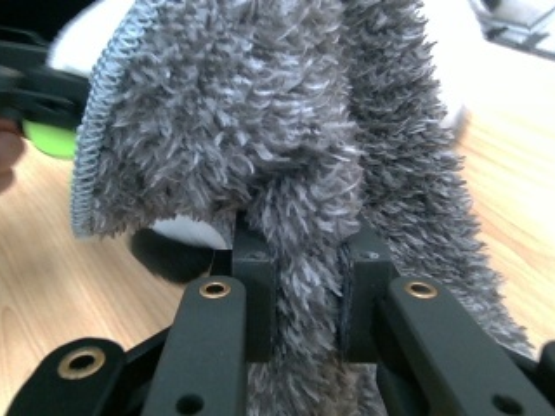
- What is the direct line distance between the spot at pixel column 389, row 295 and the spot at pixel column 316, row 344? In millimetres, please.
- Around 21 mm.
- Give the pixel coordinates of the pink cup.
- No pink cup visible.
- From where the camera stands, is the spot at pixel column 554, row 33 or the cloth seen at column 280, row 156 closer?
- The cloth seen at column 280, row 156.
